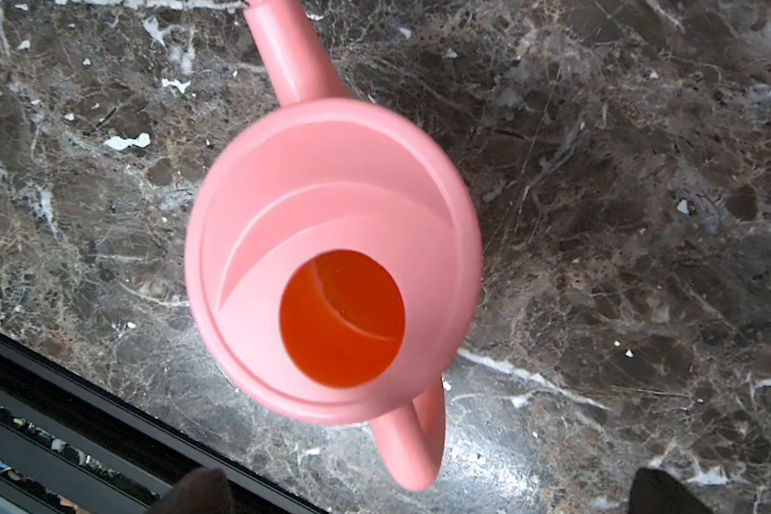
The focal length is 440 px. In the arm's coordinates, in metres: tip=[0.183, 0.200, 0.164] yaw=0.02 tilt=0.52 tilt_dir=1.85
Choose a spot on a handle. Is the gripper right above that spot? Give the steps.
Handle: pixel (298, 64)
Going straight down, the gripper lands at: (464, 340)
Error right in the picture ≈ -0.054 m
Error up in the picture ≈ 0.108 m
Picture right, in the arm's axes = (cos(yaw), sin(yaw)) = (cos(0.02), sin(0.02)) = (1.000, 0.020)
Picture up, in the arm's axes = (-sin(yaw), cos(yaw)) = (-0.020, 1.000)
Move = error right × picture right + error up × picture up = -0.054 × (1.000, 0.020) + 0.108 × (-0.020, 1.000) = (-0.056, 0.107) m
Target = tip + move = (0.183, 0.200) + (-0.056, 0.107) = (0.127, 0.307) m
Length of the move = √((-0.056)² + 0.107²) = 0.121 m
Lined up (within 0.02 m)? 0.121 ≥ 0.02, so no
